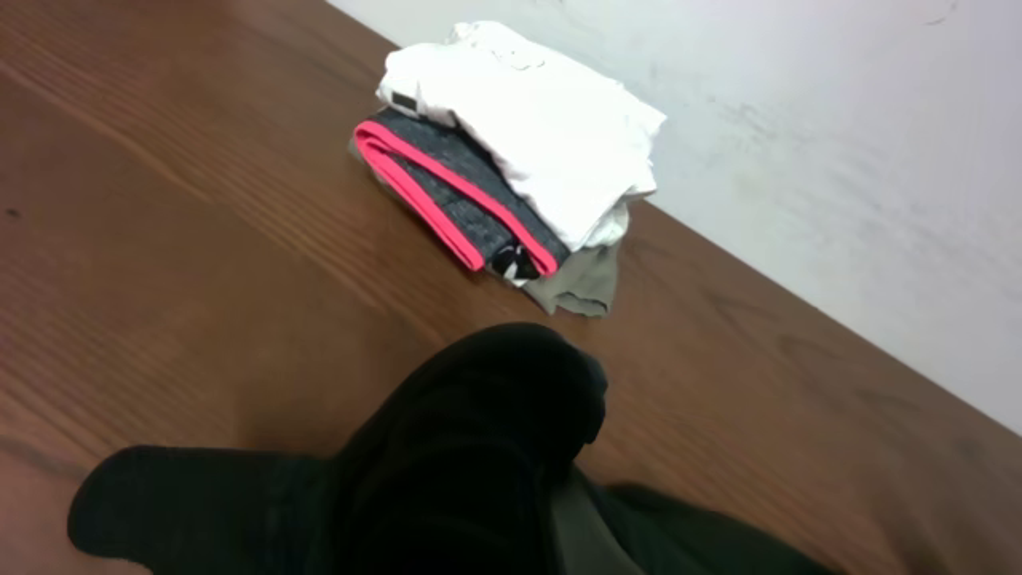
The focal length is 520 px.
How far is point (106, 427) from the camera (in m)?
0.279
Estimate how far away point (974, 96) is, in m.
0.460
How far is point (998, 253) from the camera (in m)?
0.525
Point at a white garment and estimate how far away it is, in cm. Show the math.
Location: (566, 130)
Edge pixels: (444, 45), (632, 194)
Size in the image = sqrt((632 - 444)^2 + (194 - 45)^2) = 240 px
Actual size: about 19.0 cm
Distance from the camera = focal length * actual size / size in the image = 520 * 19.0 / 240 = 41.2 cm
